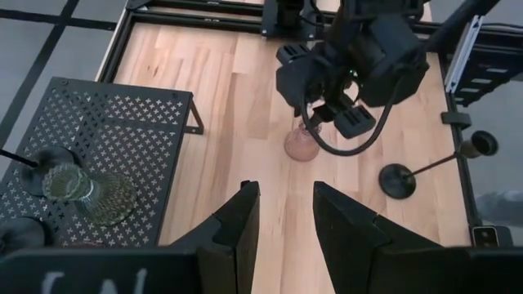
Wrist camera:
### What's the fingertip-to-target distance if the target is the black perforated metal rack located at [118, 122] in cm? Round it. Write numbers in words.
thirty-five centimetres

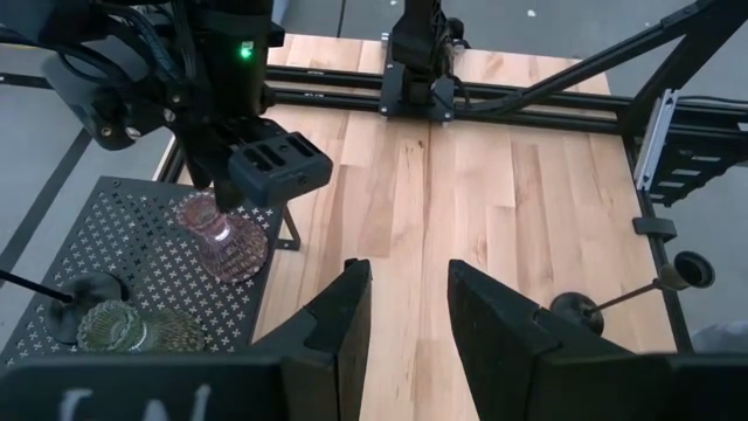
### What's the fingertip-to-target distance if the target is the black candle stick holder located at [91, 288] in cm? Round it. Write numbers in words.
thirty-eight centimetres

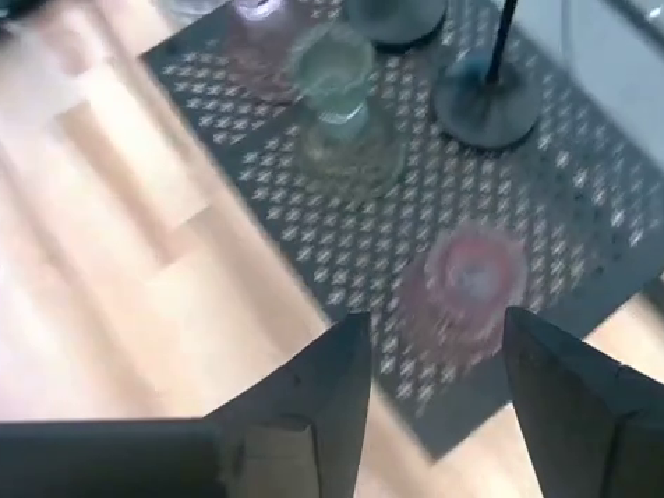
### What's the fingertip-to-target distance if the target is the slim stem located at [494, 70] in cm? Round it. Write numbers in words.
nineteen centimetres

